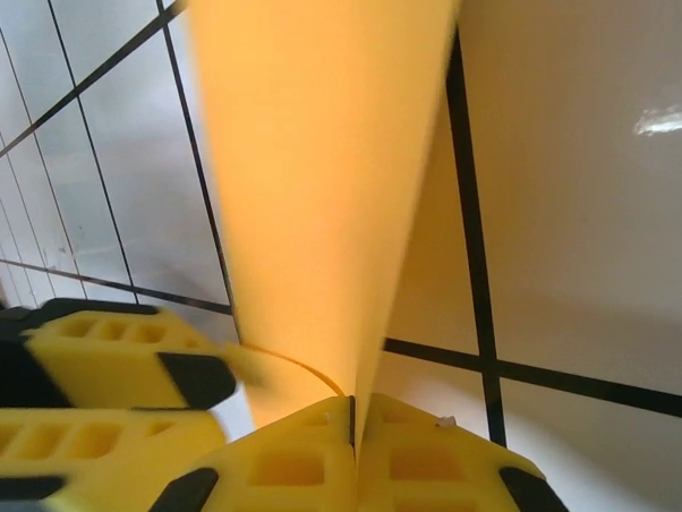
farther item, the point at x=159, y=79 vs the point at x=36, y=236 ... the point at x=36, y=236
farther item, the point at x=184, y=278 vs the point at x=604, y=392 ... the point at x=184, y=278
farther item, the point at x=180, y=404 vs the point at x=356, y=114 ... the point at x=180, y=404
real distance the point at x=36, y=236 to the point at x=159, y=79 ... 28.4 cm
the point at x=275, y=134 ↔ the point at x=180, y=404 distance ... 9.6 cm
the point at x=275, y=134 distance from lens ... 11.1 cm
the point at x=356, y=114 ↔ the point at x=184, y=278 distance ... 12.3 cm
